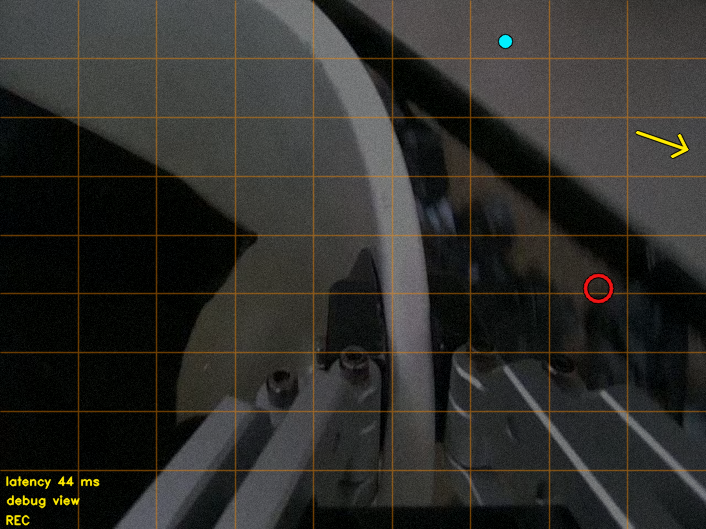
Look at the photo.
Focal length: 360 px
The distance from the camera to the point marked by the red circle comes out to 35.5 centimeters.
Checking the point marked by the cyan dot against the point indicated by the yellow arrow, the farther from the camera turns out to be the point marked by the cyan dot.
